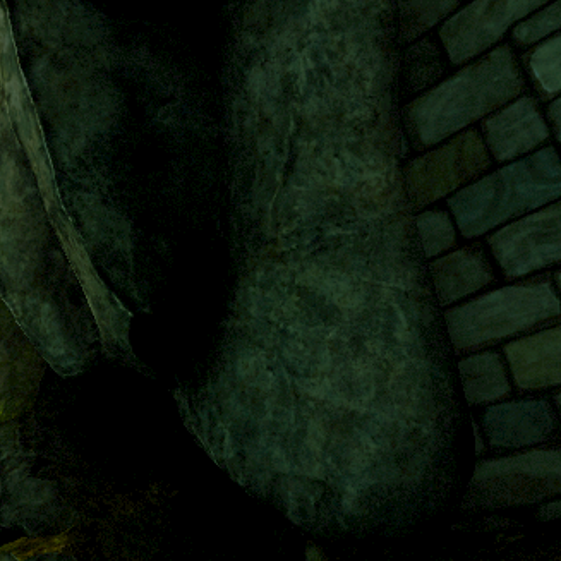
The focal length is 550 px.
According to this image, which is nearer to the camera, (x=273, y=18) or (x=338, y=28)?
(x=338, y=28)

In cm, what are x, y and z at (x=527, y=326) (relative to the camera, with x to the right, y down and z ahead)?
(198, 37, 420)

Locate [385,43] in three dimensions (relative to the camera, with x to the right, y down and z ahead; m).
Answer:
(0.93, -2.05, 4.82)

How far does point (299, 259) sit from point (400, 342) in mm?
1213

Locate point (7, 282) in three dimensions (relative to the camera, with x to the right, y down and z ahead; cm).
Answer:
(-299, 4, 644)

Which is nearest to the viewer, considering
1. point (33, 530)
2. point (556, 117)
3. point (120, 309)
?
point (556, 117)

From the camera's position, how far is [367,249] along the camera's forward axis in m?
4.85

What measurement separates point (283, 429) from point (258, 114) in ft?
9.80

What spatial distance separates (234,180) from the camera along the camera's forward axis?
550cm

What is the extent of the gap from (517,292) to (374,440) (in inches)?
69.0

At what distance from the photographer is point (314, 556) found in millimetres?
5051

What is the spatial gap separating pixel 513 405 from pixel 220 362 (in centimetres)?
276

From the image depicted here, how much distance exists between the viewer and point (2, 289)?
650 centimetres

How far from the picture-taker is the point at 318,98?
498 centimetres

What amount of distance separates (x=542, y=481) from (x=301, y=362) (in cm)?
227

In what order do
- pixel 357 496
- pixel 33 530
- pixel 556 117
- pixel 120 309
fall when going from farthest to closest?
1. pixel 33 530
2. pixel 120 309
3. pixel 357 496
4. pixel 556 117

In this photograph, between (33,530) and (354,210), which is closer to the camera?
(354,210)

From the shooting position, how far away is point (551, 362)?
13.4 feet

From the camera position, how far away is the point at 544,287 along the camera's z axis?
4.12m

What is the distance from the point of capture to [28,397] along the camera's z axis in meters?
7.63

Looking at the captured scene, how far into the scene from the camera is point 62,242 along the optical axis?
558 centimetres

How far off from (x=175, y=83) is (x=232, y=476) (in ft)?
12.6

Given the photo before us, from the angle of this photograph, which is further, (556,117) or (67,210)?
(67,210)
